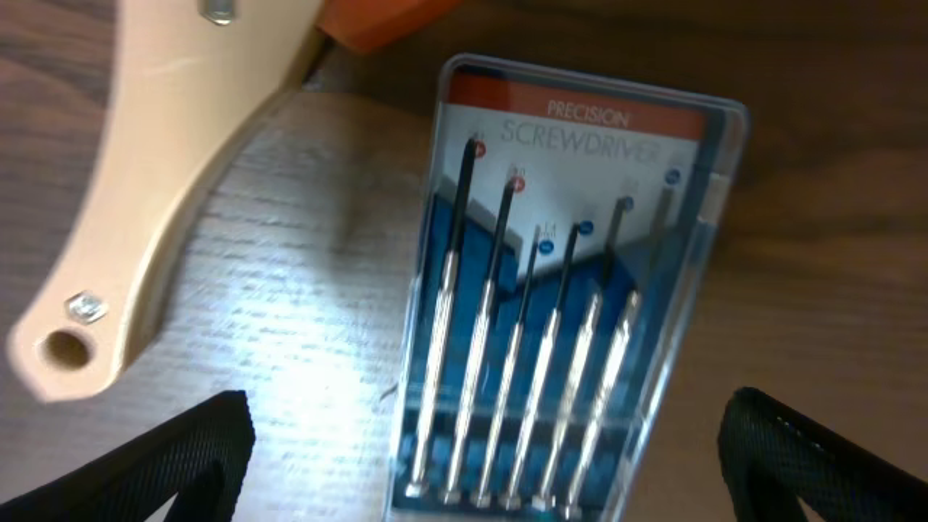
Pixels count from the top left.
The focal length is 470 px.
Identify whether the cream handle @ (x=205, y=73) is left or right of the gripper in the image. Left, as far as I can tell.
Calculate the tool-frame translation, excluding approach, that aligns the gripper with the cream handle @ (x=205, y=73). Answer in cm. Move 5.1 centimetres left and 6.6 centimetres up.
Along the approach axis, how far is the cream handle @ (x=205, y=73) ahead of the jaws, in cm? About 2.9 centimetres, forward only.
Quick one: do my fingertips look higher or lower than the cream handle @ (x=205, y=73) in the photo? In the photo, the fingertips appear lower than the cream handle @ (x=205, y=73).
